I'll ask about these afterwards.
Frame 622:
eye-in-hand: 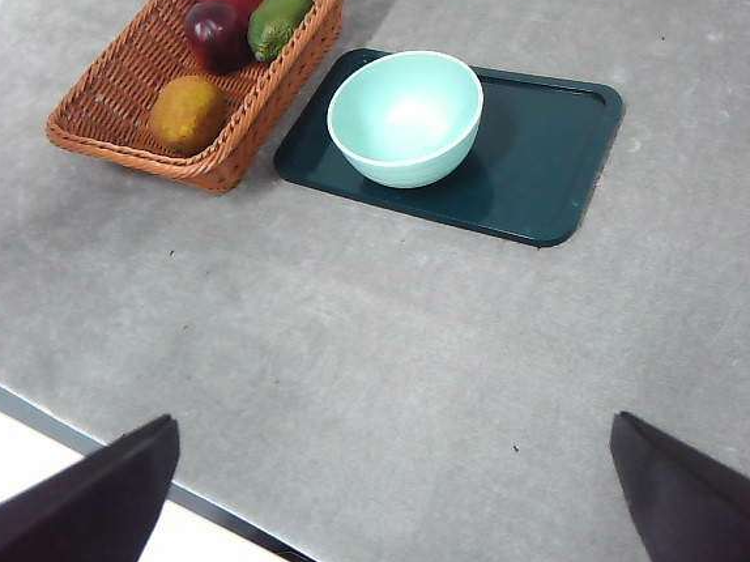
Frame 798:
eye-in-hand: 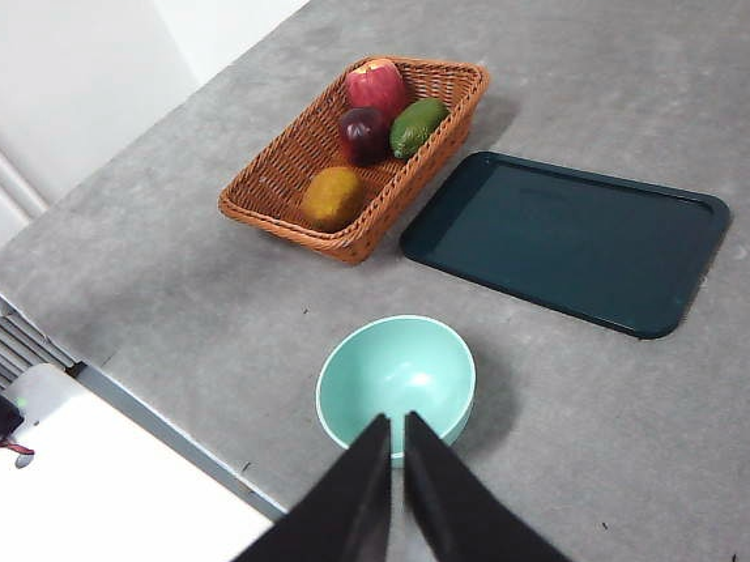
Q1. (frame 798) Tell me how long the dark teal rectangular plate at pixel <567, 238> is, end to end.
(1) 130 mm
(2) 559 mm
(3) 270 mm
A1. 3

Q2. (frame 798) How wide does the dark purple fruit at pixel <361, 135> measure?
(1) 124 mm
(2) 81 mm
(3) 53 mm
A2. 3

